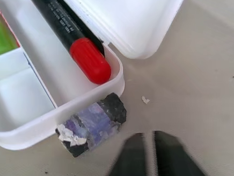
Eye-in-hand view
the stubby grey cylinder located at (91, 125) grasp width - 2 cm
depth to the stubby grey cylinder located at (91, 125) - 11 cm
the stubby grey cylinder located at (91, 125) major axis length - 4 cm
